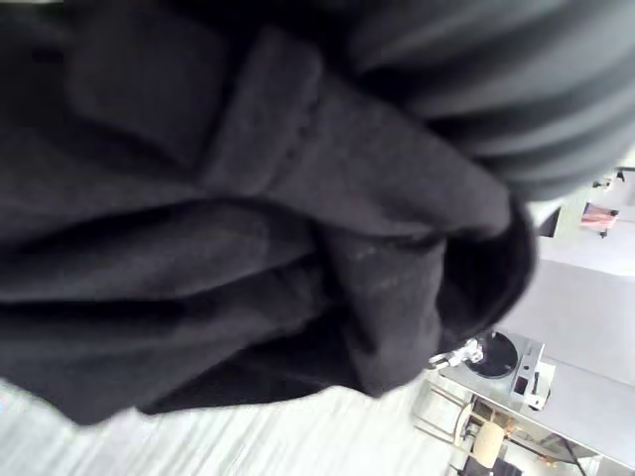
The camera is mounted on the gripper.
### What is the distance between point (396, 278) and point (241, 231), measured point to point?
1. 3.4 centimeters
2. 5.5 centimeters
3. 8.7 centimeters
1. 3.4 centimeters

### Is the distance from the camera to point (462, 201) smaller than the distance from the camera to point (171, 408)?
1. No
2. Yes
2. Yes

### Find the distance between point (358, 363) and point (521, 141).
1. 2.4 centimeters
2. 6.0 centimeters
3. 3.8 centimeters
2. 6.0 centimeters

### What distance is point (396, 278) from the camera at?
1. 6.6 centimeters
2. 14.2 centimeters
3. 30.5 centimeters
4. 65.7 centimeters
1. 6.6 centimeters

